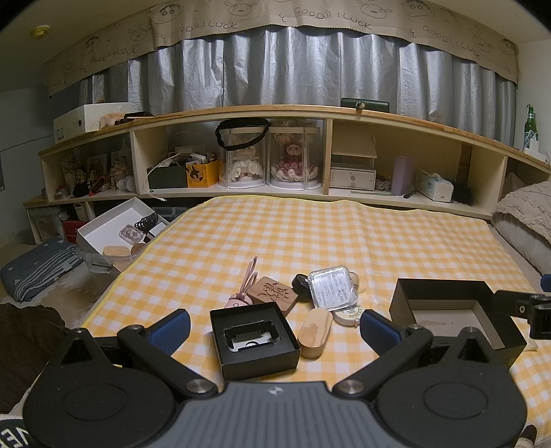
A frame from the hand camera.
Could a parallel gripper set to 0.02 m close around the wooden oval case near column 315, row 333? no
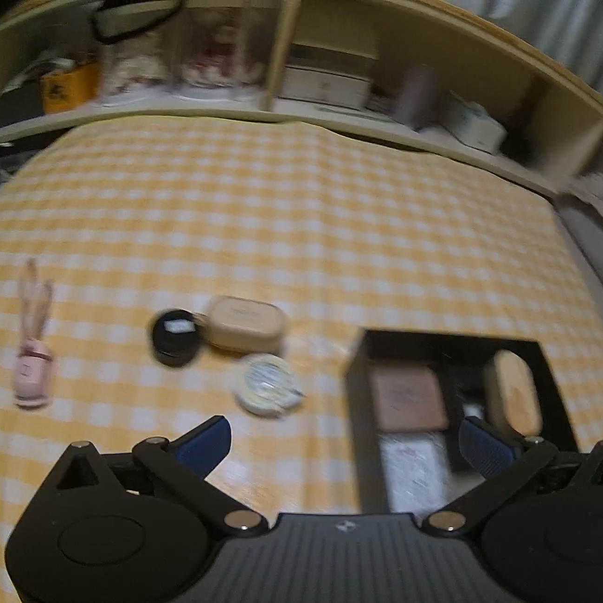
Could a parallel gripper set to 0.084 m close around the white tape measure near column 266, row 385? yes
